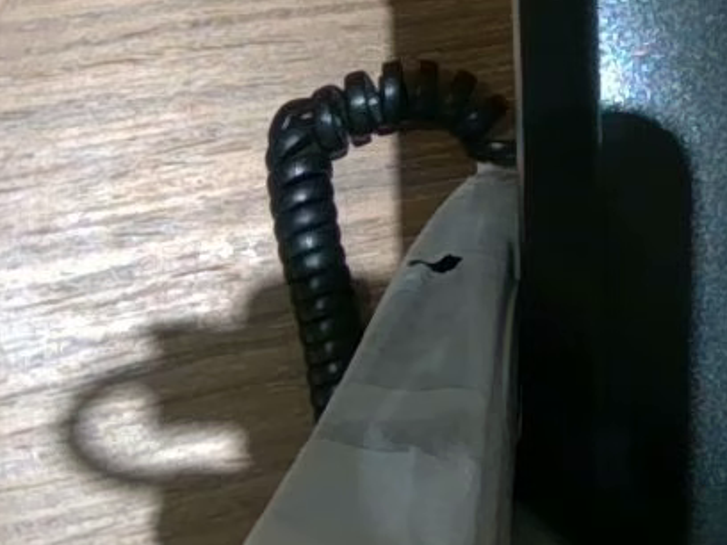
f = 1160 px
The black handset near [697, 81] sits 11 cm from the camera.
The actual distance between the surface at [405, 455] and the black handset near [697, 81] is close to 5 cm.
Of the surface at [567, 273] and the surface at [451, 155], the camera is farther from the surface at [451, 155].
Of the surface at [638, 50] and the surface at [168, 159], the camera is farther from the surface at [168, 159].
From where the picture was taken, the surface at [405, 455] is about 10 cm away.
